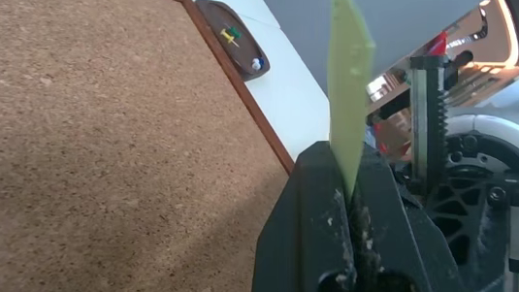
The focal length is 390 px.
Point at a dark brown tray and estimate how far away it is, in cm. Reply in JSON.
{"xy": [237, 40], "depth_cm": 38.7}
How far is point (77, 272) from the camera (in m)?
0.126
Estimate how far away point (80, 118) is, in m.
0.163
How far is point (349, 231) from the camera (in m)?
0.067
